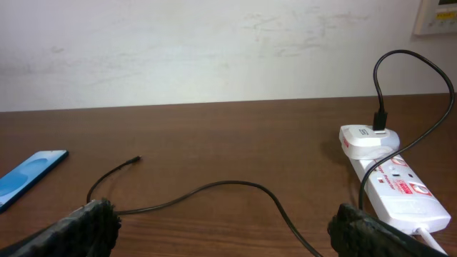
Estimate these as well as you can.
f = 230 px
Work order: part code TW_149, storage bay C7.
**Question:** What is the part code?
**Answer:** The part code is TW_149.

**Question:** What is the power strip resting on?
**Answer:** The power strip is on the brown wooden table.

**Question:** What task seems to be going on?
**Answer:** Handling a charging cable

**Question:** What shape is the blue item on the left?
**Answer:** The visible part of the blue item looks flat and rectangular.

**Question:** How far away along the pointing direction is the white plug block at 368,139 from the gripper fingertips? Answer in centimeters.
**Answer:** around 21.5 cm

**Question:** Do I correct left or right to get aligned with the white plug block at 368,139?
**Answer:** right

